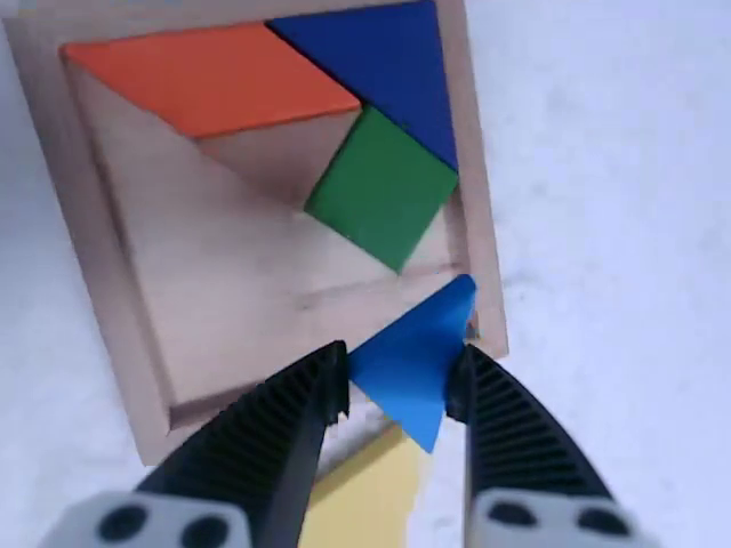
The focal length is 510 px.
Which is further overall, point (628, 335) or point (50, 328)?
point (628, 335)

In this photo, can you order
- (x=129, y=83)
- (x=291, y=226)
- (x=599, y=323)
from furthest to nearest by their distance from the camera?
(x=599, y=323) > (x=291, y=226) > (x=129, y=83)

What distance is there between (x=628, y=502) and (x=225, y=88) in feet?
0.74

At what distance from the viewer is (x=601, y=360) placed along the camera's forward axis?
7.96 inches

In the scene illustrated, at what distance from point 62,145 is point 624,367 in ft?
0.68

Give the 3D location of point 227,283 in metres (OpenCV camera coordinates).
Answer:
(-0.044, 0.003, 0.153)

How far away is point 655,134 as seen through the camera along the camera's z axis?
0.19 m

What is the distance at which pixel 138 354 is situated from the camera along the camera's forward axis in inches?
5.69

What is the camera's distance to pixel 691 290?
0.688 ft

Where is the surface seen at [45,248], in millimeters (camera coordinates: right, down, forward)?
(-89, -7, 139)

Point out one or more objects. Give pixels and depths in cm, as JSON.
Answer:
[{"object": "green square", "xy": [383, 188], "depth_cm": 15.2}, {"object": "large blue triangle", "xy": [383, 63], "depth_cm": 14.5}, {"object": "wooden tray", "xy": [104, 309], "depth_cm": 14.1}, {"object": "small blue triangle", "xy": [414, 348], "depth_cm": 12.2}]

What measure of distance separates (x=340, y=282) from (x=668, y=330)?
0.14 meters

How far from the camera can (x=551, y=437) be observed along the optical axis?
0.307 ft

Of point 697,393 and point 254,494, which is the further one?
point 697,393

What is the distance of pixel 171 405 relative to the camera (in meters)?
0.15

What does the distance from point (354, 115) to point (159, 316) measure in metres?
0.08

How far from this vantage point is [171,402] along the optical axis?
15.3 centimetres

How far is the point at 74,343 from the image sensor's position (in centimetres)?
14.5
